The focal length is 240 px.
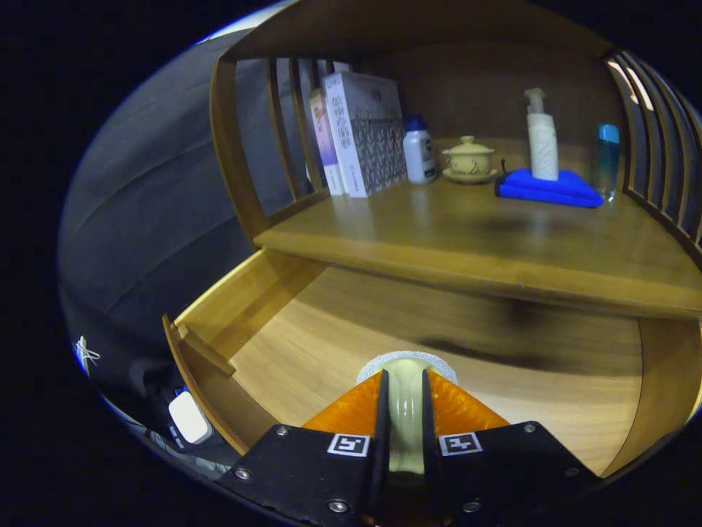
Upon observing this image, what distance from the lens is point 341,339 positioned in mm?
264

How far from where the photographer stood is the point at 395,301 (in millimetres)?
293

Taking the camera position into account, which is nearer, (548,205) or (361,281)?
(548,205)

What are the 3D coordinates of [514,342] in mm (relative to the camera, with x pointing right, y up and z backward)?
(157, -90, -184)

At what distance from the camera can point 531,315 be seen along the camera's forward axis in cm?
20.1

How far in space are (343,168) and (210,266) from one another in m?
0.740

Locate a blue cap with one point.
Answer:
(415, 124)

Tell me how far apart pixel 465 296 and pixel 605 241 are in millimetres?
179

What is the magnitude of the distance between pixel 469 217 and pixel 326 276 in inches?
9.77

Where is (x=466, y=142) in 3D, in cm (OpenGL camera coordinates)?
(16.4, 22.0, -29.5)

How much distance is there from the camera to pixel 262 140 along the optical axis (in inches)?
31.32

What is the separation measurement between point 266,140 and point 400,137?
0.682 m

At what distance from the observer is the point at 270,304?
13.24 inches

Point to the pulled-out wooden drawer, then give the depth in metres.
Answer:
(221, 322), 0.278 metres

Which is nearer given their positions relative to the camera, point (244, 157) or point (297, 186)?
point (244, 157)

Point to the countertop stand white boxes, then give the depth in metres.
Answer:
(360, 139), 0.312 metres

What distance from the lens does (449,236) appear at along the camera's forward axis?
19.2 centimetres

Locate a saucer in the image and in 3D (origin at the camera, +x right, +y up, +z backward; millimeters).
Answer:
[469,178], at (169, 148, -304)

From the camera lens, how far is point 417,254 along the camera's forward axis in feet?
0.596

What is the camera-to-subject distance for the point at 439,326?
0.235m

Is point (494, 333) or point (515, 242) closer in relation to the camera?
point (515, 242)

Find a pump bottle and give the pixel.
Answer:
(542,139)

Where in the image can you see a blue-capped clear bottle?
(607, 160)
